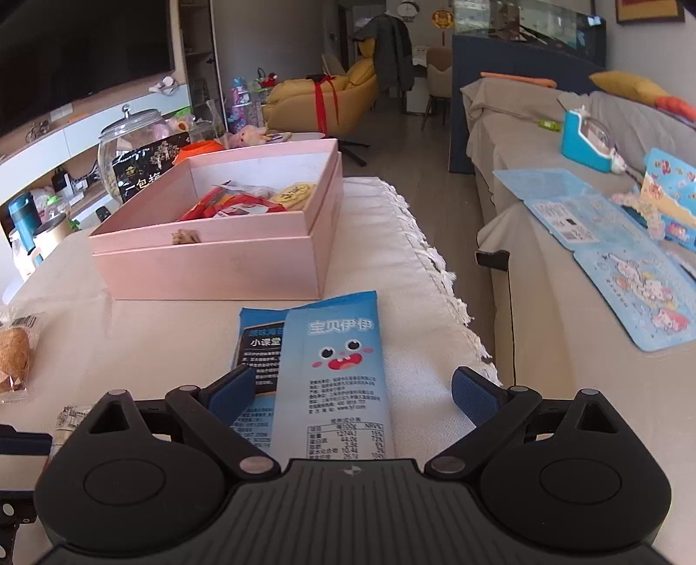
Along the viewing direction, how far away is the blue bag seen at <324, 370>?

About 6.3 inches.

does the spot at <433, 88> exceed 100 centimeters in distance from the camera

Yes.

